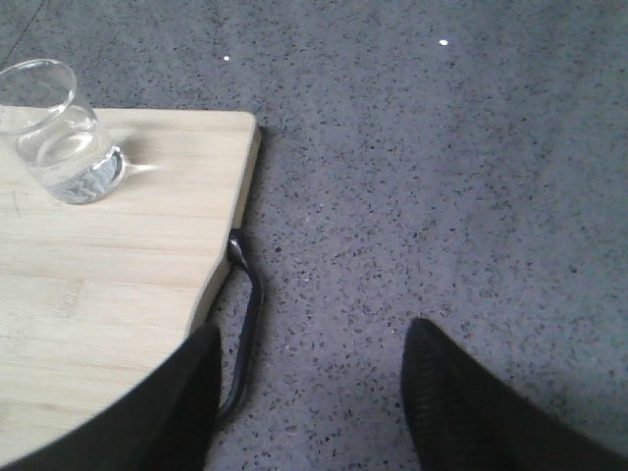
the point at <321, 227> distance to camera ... 25.7 centimeters
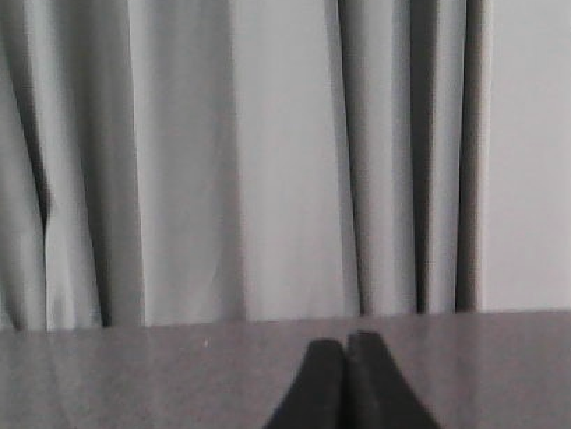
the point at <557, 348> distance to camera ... 67.7 centimeters
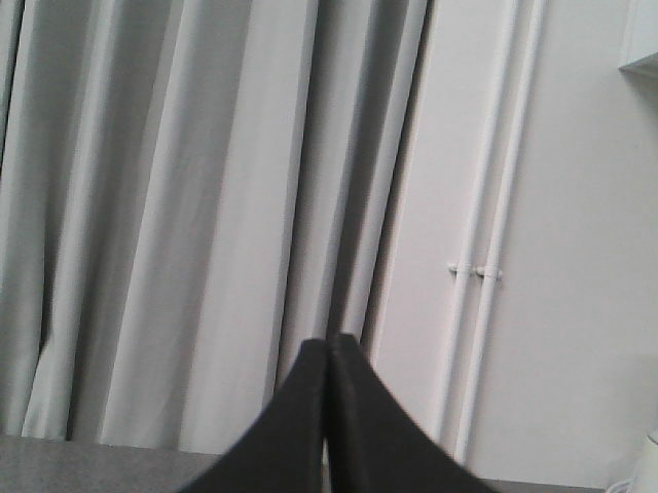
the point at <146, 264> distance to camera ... 73.7 centimeters
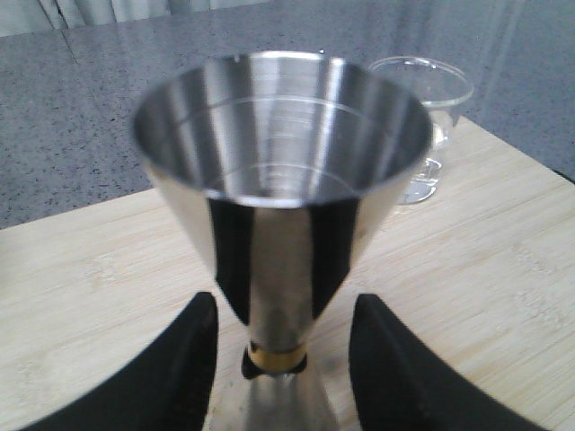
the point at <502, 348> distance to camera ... 16.7 centimeters
